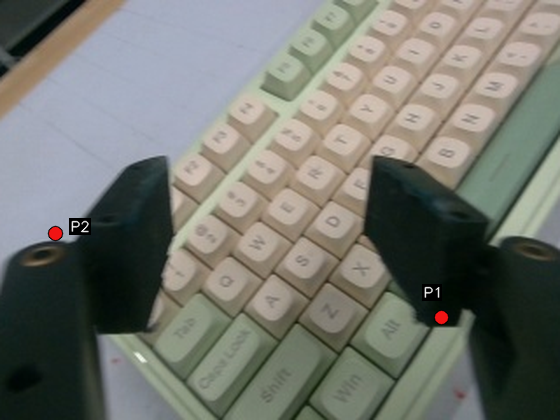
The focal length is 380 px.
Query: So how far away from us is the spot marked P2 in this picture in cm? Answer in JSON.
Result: {"value_cm": 22.0}
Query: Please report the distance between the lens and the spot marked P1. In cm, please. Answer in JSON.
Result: {"value_cm": 8.7}
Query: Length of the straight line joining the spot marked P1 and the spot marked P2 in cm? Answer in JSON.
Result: {"value_cm": 21.8}
